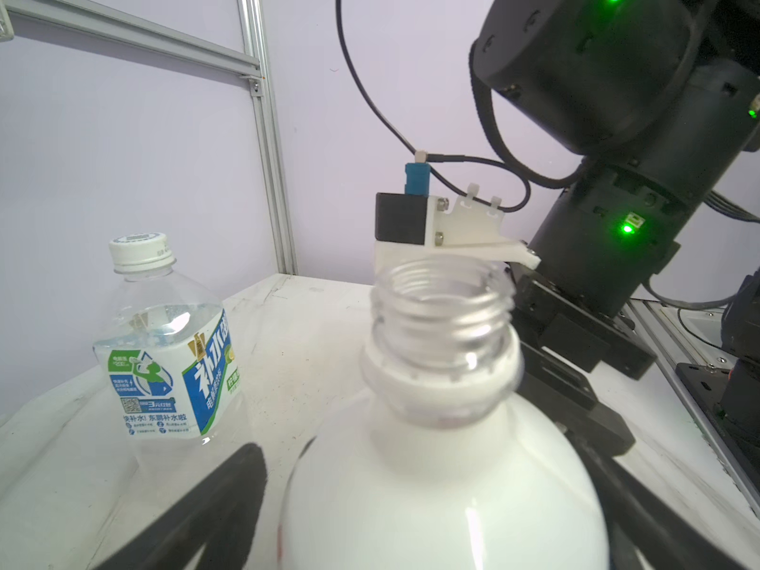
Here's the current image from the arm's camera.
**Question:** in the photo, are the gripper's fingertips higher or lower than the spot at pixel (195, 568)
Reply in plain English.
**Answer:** In the photo, the gripper's fingertips appear higher than the spot at pixel (195, 568).

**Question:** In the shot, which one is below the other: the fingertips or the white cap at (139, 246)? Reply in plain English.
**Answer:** In the shot, the fingertips are below the white cap at (139, 246).

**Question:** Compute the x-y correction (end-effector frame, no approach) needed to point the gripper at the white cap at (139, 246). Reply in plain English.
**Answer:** Just 178 mm left and 15 mm up.

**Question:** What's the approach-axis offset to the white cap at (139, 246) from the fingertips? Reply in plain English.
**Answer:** Close to 126 mm.

